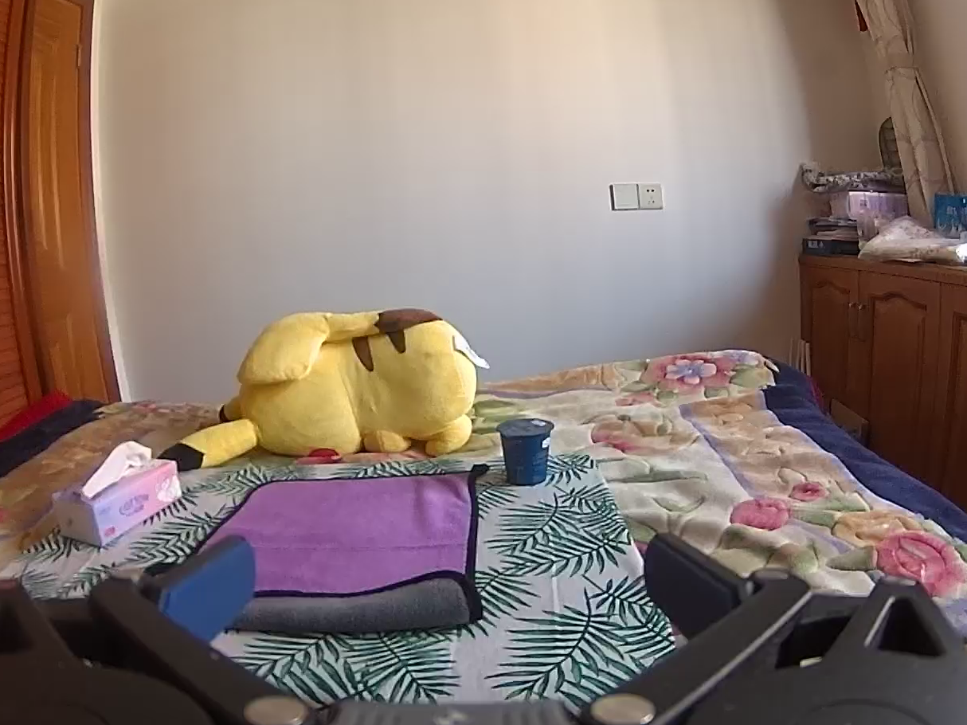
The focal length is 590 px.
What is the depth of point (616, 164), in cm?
170.3
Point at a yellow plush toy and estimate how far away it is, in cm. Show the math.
Location: (340, 383)
Endpoints: (318, 313), (326, 447)
Size in the image = √((326 − 318)² + (447 − 313)²) = 134 px
Actual size ≈ 21.2 cm
Depth = focal length × actual size ÷ size in the image = 590 × 21.2 ÷ 134 = 93.3 cm
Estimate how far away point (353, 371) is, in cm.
89.3
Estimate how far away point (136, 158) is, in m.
1.81
